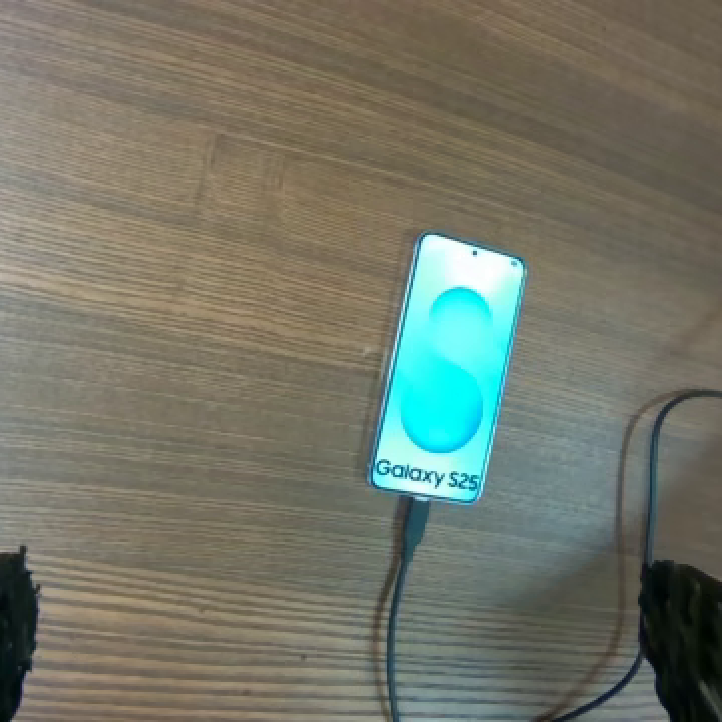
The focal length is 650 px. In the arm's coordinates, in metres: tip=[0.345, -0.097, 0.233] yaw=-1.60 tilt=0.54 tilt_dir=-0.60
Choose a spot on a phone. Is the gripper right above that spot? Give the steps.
Phone: at (462, 301)
Spot straight below the gripper: (196, 422)
Offset right in the image ≈ 0.145 m
Offset up in the image ≈ 0.067 m
Image right, in the arm's axes = (cos(yaw), sin(yaw)) = (cos(-1.60), sin(-1.60)) = (-0.029, -1.000)
Image up, in the arm's axes = (-sin(yaw), cos(yaw)) = (1.000, -0.029)
Move = offset right × image right + offset up × image up = 0.145 × (-0.029, -1.000) + 0.067 × (1.000, -0.029) = (0.063, -0.147) m
New position = tip + move = (0.345, -0.097) + (0.063, -0.147) = (0.408, -0.244) m
Distance to move = √(0.063² + (-0.147)²) = 0.160 m
Lined up (within 0.02 m)? 0.160 ≥ 0.02, so no
